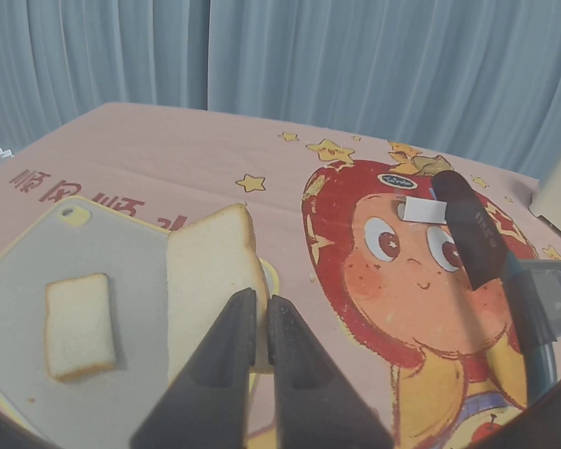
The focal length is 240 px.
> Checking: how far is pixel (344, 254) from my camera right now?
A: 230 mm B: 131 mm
A: 230 mm
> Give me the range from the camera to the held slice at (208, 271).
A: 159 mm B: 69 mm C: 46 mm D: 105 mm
D: 105 mm
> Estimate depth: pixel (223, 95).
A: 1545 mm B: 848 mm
B: 848 mm
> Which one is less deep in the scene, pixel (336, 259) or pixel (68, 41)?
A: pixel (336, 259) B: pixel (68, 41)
A: pixel (336, 259)
